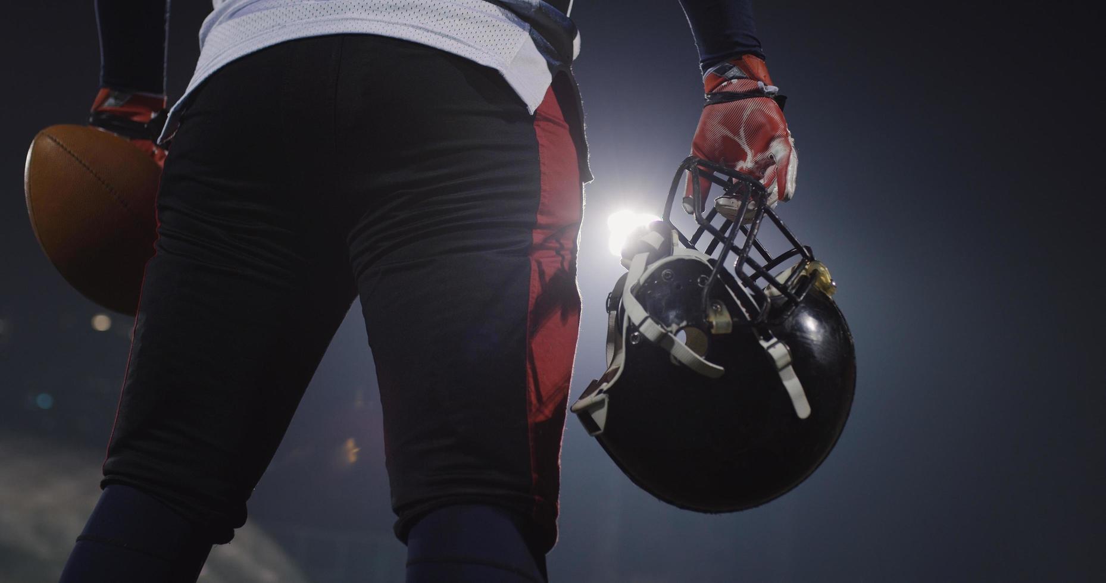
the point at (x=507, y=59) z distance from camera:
61.2 centimeters
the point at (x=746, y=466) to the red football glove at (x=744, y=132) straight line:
31.0 centimeters
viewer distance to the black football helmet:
60.8 centimeters
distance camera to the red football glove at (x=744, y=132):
72.9 centimeters
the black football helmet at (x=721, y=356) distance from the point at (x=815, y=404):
8.9 centimeters
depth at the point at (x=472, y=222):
55.9 centimeters
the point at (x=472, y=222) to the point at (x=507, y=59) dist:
14.4 centimeters
